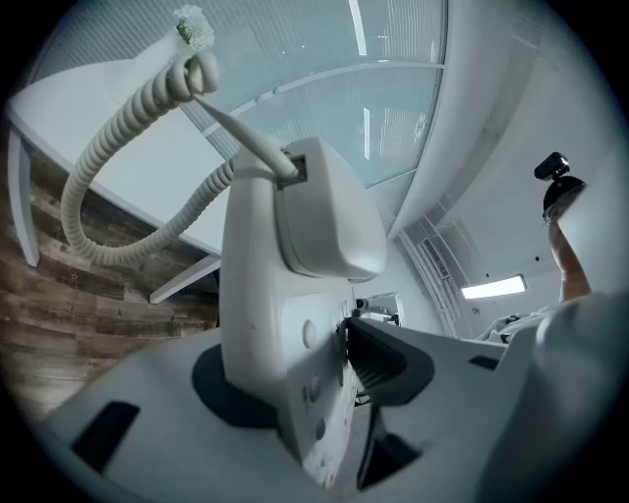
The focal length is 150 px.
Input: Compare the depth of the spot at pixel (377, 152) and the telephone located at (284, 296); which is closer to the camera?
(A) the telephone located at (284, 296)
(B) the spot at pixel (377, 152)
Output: (A)
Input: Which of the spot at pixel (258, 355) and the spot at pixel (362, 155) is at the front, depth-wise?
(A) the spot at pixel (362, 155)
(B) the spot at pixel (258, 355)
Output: (B)
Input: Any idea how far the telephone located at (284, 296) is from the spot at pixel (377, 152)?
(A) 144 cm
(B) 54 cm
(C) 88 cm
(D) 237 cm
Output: (A)
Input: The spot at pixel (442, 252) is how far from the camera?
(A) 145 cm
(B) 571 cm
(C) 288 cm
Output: (C)
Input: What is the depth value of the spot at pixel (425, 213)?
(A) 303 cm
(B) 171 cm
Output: (A)
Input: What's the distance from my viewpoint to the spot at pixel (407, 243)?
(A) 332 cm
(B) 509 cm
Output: (A)
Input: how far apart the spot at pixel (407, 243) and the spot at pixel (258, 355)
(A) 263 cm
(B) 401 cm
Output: (B)
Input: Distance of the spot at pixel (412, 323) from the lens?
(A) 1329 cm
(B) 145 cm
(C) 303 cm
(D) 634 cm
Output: (C)
